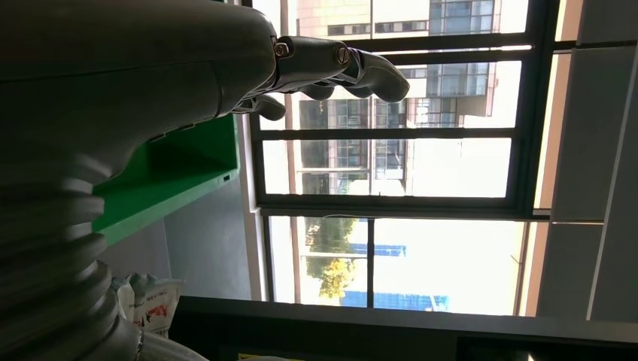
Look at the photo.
In the actual world, the spot at pixel 593,341 is how far from the spot at pixel 592,221 (meters)?
2.64 m

I need to know which of the spot at pixel 224,313 and the spot at pixel 396,213 is farther from the camera.
the spot at pixel 396,213

How far from the camera would you say the spot at pixel 263,164 is (meters)?
2.90 m

Tell me the distance between the camera and the spot at pixel 592,221. Report lengths in meters.
2.39 m

